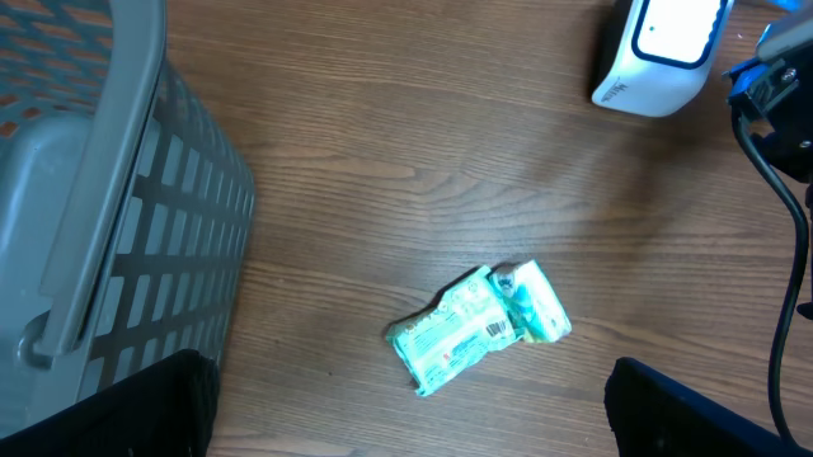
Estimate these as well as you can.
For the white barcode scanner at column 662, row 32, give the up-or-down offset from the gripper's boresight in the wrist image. Up 7 cm
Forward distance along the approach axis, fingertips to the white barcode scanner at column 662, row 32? 35 cm
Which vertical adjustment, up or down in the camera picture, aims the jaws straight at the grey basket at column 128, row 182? Up
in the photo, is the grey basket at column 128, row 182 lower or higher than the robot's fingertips Higher
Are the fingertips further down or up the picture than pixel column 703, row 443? Up
